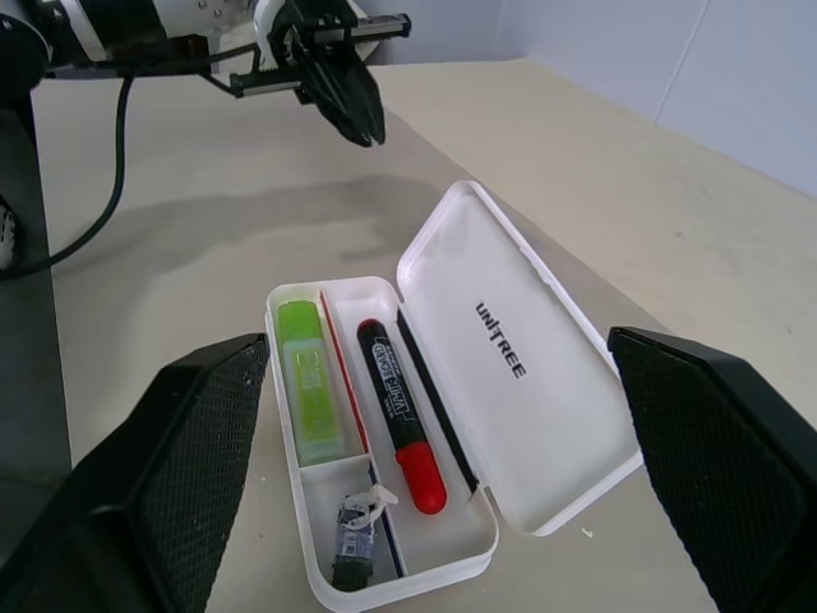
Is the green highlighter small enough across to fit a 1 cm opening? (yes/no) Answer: no
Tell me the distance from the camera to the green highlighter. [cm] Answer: about 27 cm
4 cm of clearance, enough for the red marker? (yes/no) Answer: yes
